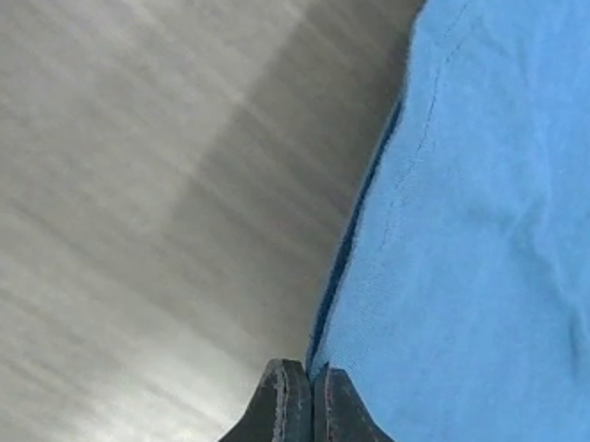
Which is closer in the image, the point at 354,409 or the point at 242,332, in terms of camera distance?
the point at 354,409

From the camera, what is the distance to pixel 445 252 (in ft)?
0.81

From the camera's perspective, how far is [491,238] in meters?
0.25

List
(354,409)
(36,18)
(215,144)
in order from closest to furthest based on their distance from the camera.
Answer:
(354,409) < (36,18) < (215,144)

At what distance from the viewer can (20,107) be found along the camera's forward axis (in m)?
0.22

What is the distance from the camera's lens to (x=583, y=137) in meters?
0.28

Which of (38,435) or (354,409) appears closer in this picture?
(354,409)

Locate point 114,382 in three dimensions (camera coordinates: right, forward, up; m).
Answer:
(-0.061, 0.235, -0.055)

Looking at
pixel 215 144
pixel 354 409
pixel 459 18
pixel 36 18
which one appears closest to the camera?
pixel 354 409

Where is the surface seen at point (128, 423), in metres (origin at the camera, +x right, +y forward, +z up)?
(-0.057, 0.237, -0.070)

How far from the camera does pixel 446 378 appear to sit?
25.0cm

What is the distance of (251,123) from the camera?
0.24 metres

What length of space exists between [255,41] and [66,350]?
121 millimetres

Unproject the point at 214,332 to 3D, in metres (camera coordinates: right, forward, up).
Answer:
(-0.028, 0.245, -0.040)

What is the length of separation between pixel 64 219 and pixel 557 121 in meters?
0.19

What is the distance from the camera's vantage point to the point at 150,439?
0.24m

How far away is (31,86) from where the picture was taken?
22.1 centimetres

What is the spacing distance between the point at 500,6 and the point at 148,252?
0.529 feet

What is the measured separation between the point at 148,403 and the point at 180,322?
3.1 centimetres

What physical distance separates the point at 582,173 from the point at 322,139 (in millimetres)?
106

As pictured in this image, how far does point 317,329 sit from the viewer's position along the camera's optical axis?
25.9 centimetres

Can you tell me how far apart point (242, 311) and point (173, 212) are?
0.140 ft

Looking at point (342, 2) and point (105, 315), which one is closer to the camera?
point (105, 315)
